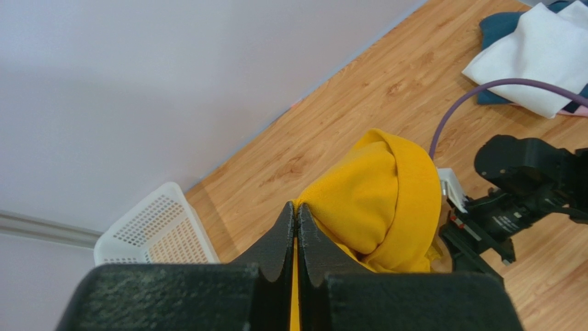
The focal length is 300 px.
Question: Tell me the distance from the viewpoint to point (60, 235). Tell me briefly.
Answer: 66.1 cm or so.

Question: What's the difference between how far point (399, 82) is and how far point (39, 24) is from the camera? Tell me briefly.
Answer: About 31.5 cm.

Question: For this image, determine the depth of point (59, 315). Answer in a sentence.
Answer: I'd say 56.1 cm.

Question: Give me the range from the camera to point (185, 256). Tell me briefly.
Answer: About 73.0 cm.

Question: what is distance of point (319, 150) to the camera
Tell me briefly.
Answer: Roughly 72.7 cm.

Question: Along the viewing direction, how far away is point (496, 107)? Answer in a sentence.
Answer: It's roughly 62.6 cm from the lens.

